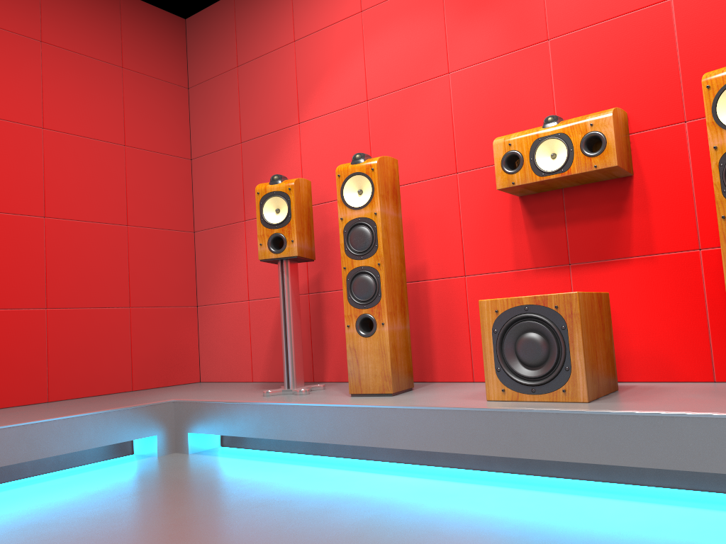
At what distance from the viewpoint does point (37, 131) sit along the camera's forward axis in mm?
3453

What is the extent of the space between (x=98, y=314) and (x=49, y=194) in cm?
72

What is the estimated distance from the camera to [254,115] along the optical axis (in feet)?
12.8

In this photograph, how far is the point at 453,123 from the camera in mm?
3057

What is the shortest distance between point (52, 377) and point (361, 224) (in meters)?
1.96

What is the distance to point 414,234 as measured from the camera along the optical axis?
3.17 metres

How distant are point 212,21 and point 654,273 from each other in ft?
10.6

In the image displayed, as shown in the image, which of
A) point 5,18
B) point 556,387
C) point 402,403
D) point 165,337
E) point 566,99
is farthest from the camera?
point 165,337

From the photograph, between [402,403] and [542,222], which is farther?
[542,222]

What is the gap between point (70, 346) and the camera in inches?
137

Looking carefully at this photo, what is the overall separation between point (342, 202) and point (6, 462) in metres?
1.67

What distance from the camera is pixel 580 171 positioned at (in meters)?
2.44

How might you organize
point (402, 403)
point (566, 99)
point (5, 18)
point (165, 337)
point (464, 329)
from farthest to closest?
point (165, 337), point (5, 18), point (464, 329), point (566, 99), point (402, 403)

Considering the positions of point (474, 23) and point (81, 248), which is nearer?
point (474, 23)

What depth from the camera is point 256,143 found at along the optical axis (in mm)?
3888

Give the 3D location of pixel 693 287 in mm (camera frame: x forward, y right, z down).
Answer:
(2398, 1259, 58)

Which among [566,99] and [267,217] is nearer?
[566,99]

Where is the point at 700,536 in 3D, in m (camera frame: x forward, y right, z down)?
(1.47, 0.79, 0.62)

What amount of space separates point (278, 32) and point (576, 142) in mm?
2121

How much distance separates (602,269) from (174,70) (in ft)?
10.2

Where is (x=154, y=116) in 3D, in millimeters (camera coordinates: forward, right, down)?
(4076, -1349, -1009)

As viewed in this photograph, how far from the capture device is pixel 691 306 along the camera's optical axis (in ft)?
7.87

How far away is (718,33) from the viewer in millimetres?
2375
